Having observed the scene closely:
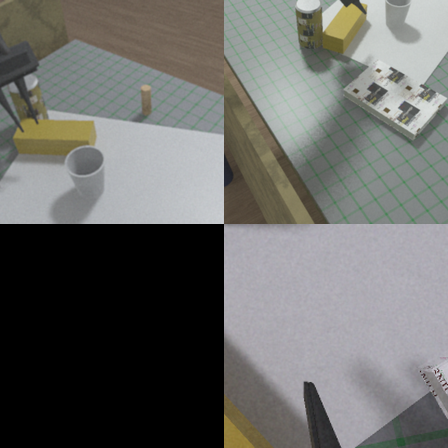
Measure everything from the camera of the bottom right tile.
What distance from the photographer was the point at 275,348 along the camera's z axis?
242 millimetres

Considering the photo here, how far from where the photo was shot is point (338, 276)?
9.92 inches

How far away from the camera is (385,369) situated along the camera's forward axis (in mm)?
255

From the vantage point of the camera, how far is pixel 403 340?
10.16 inches

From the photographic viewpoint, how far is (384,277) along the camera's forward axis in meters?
0.26

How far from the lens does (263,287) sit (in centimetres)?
24.2
